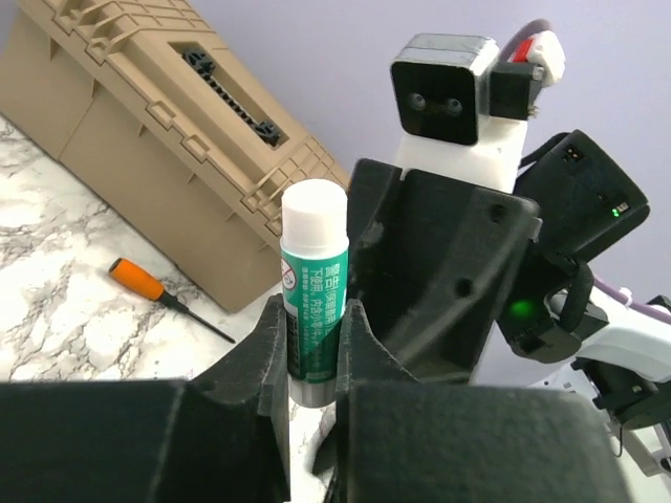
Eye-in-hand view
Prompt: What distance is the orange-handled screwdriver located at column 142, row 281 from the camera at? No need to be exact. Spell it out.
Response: nineteen inches

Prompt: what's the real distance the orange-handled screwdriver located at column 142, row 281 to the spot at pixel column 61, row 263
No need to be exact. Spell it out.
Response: three inches

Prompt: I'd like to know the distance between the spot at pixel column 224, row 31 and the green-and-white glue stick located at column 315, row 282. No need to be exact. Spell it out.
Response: twenty-nine inches

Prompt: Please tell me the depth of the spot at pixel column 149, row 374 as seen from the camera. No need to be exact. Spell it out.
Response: eighteen inches

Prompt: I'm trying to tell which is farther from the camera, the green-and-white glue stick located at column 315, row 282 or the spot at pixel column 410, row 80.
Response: the spot at pixel column 410, row 80

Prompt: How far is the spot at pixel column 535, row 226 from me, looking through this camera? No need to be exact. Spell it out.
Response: seven inches

